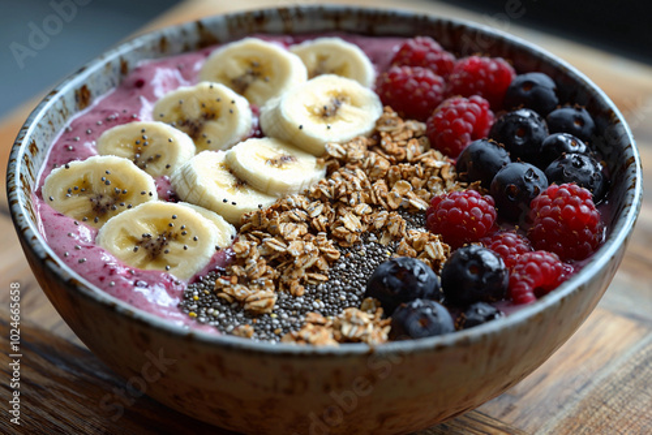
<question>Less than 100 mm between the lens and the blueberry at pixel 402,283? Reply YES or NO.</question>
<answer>NO</answer>
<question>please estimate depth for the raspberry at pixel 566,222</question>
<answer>Its depth is about 11.1 in.</answer>
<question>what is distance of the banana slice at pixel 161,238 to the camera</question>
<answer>The camera is 11.4 in from the banana slice at pixel 161,238.</answer>
